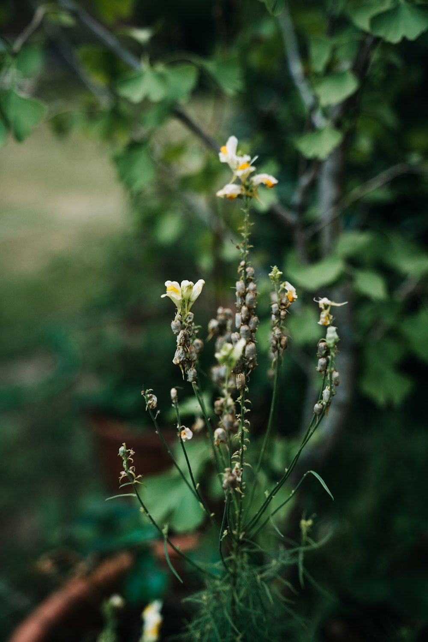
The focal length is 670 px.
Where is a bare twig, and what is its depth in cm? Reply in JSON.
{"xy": [298, 67], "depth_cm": 93.5}
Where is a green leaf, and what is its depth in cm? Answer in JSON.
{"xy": [316, 273], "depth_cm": 83.4}
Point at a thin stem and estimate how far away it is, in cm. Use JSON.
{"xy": [189, 469], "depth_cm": 58.3}
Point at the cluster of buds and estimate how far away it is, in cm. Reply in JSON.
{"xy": [245, 322], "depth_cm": 56.6}
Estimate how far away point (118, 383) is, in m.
1.455
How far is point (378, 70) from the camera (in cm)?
89.8
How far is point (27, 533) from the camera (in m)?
1.449
